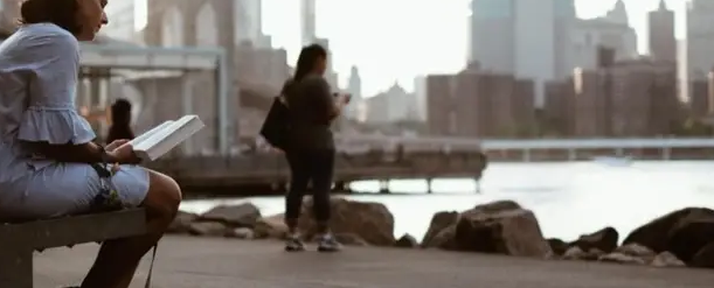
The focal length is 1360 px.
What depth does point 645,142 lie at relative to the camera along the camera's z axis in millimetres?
71885

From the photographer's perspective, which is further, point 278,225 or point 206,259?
point 278,225

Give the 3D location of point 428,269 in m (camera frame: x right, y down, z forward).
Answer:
(0.42, 0.74, 7.96)

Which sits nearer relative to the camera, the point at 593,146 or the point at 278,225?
the point at 278,225

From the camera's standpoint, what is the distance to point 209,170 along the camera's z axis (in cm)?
5718

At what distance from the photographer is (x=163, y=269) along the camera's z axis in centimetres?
786

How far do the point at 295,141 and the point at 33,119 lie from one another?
6101 millimetres

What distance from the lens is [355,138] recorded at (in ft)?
249

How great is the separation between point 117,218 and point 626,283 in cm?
418

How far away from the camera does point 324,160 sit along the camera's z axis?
30.7ft

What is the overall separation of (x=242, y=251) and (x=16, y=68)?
20.9 ft

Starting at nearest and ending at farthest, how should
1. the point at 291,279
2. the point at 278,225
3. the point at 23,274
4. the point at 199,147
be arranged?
the point at 23,274 → the point at 291,279 → the point at 278,225 → the point at 199,147

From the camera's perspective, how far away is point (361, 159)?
7370cm

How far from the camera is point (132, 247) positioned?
3.55 metres

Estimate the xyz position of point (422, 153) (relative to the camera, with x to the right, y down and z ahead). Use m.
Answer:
(3.74, 0.54, 78.01)

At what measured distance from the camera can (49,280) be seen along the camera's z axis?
23.1 ft

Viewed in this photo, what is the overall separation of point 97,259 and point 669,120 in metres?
70.8

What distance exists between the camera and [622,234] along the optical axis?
2864cm

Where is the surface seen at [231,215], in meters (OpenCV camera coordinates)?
(-1.40, 0.80, 15.25)

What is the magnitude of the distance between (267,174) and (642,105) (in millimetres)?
27950

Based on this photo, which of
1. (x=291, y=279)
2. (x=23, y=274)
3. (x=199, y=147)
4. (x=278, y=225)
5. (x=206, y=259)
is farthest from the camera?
(x=199, y=147)

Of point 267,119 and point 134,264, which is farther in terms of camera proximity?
point 267,119

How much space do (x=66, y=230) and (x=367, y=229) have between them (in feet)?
35.5
